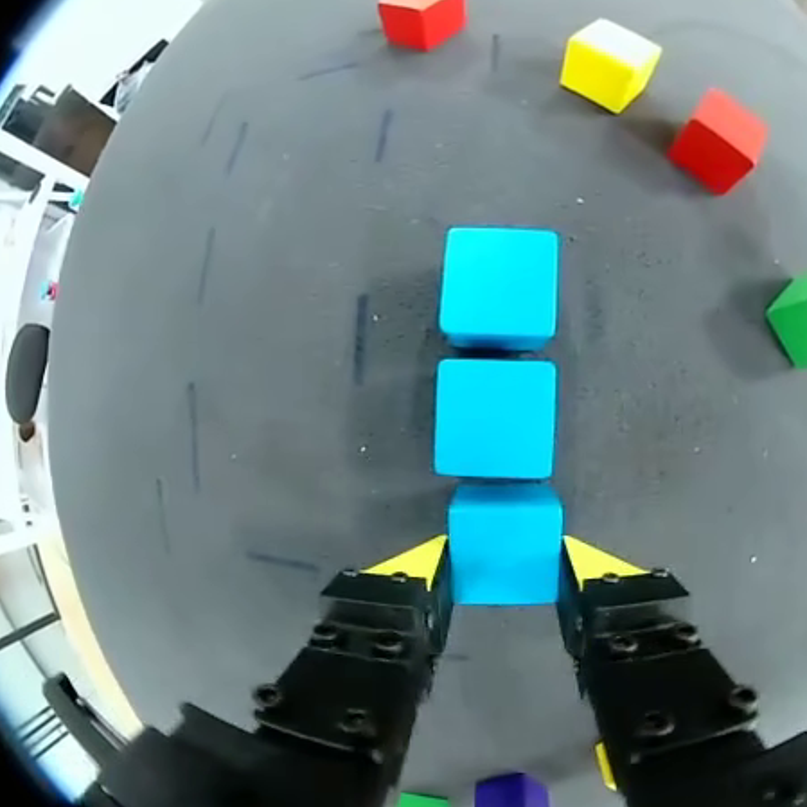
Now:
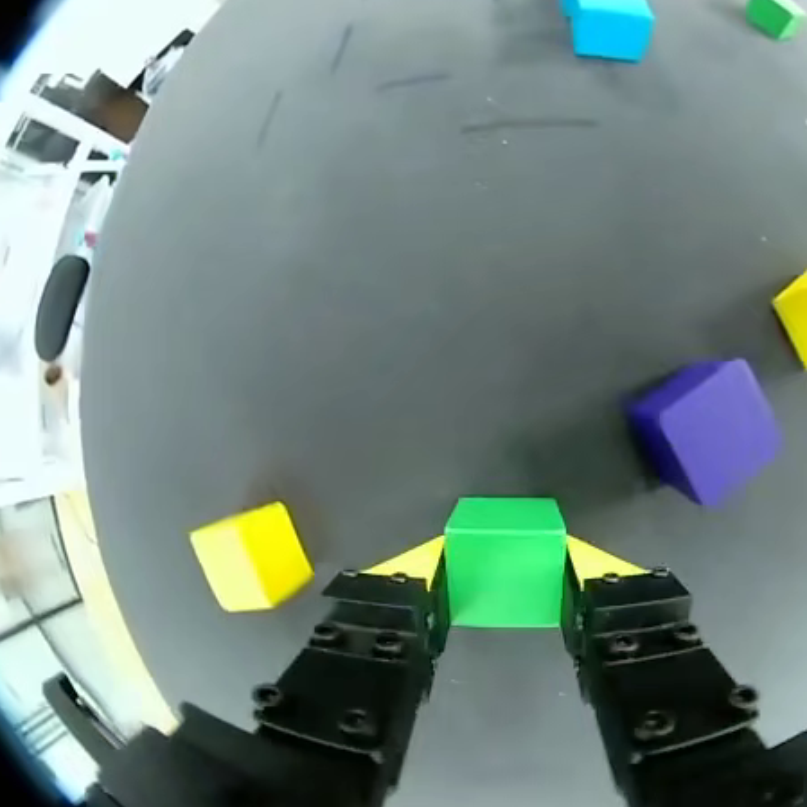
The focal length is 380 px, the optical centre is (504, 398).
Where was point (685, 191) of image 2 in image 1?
[540, 702]
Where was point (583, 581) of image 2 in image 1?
on the gripper
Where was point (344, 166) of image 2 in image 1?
[259, 638]
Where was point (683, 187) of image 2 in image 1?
[539, 700]
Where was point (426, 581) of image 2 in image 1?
on the gripper
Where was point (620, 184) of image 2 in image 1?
[481, 703]
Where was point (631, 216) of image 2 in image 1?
[486, 721]
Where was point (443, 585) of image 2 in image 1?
on the gripper
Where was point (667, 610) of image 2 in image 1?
on the gripper
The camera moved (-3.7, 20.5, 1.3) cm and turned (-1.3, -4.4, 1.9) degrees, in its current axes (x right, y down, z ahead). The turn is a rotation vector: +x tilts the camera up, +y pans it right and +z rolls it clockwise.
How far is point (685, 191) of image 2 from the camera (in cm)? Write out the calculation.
Same point in image 1: (540, 702)
Lens distortion: too large to triangulate
Estimated depth ≈ 11.3 cm
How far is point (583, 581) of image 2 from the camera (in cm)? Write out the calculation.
Same point in image 1: it moves with the camera, so can't triangulate
Estimated depth ≈ 7.8 cm
